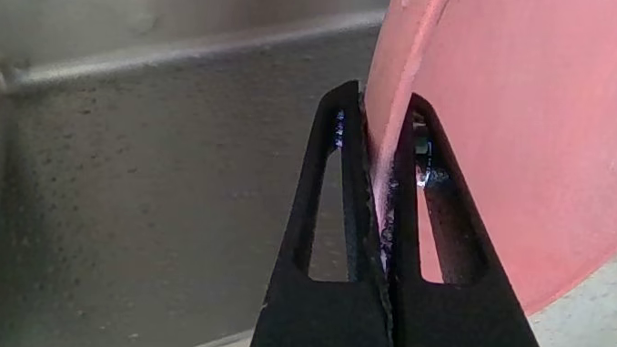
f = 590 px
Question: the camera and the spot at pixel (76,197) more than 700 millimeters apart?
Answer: No.

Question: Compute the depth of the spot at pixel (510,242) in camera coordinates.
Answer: 200 millimeters.

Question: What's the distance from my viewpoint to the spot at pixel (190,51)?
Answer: 366 millimeters.

